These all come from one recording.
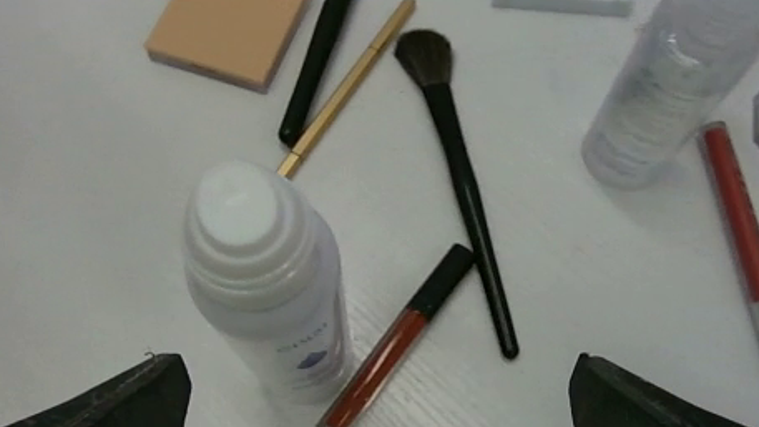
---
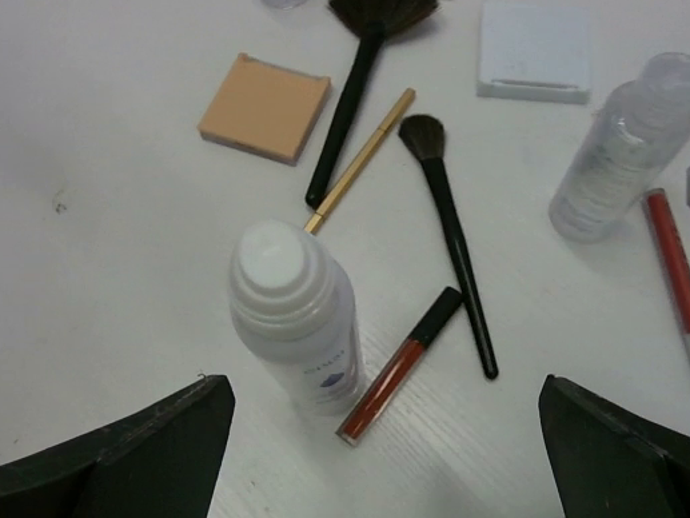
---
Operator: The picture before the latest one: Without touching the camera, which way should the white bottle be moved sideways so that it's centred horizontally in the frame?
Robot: left
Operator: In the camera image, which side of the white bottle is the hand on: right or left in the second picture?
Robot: left
